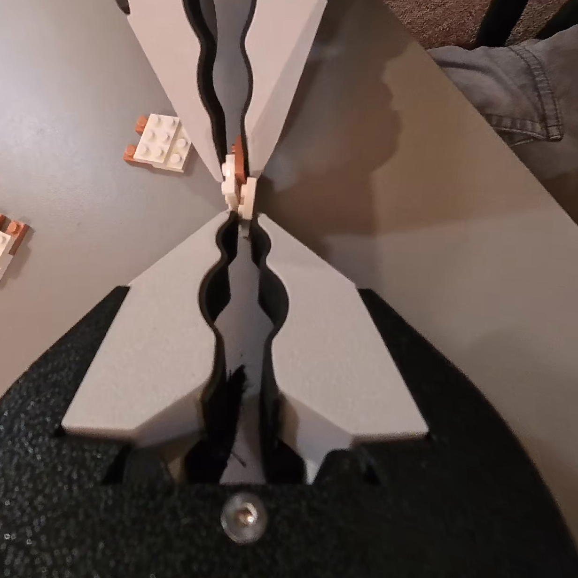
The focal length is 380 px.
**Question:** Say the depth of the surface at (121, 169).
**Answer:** 169mm

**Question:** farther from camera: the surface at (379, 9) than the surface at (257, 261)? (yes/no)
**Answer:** Yes

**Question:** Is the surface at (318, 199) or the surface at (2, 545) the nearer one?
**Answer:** The surface at (2, 545)

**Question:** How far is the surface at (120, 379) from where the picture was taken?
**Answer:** 70mm

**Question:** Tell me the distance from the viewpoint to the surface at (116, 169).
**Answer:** 169mm

